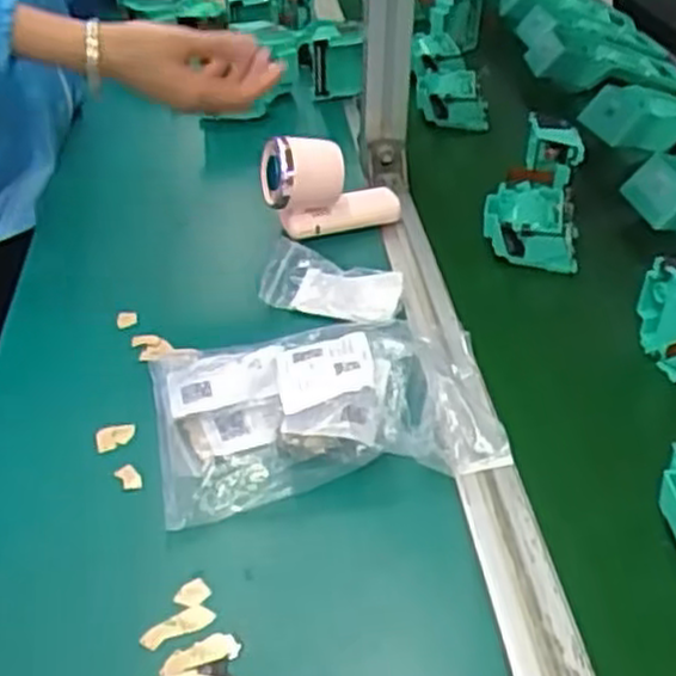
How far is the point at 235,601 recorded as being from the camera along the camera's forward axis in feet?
1.56

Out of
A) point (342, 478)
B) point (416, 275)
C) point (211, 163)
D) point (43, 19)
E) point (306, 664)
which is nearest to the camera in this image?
point (306, 664)

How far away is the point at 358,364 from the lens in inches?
21.47

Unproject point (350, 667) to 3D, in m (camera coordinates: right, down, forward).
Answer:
(0.006, 0.159, 0.442)

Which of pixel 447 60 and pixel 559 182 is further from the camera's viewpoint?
pixel 447 60

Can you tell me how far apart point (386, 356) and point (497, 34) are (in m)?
0.79

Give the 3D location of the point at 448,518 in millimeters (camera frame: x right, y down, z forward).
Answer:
(62, 102, 511)

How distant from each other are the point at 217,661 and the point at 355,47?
0.74m

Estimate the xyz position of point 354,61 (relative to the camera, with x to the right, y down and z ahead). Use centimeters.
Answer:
(1.8, -31.5, 100.0)

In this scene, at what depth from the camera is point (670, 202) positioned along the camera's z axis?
758 millimetres

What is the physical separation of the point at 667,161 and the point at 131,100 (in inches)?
22.54

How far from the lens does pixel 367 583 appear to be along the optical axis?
48.1 cm

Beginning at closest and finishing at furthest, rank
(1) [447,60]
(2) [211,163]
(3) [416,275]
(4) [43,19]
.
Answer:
(4) [43,19]
(3) [416,275]
(2) [211,163]
(1) [447,60]

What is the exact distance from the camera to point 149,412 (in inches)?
22.97

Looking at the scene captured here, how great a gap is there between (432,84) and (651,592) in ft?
2.08

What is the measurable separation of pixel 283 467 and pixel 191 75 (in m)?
0.31

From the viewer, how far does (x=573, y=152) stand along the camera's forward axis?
0.77 meters

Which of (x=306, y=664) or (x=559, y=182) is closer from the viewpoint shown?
(x=306, y=664)

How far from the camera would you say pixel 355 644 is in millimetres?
452

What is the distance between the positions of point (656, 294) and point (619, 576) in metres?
0.21

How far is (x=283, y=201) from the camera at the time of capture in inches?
28.87

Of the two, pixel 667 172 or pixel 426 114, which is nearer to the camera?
pixel 667 172

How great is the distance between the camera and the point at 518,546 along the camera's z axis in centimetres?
50.1
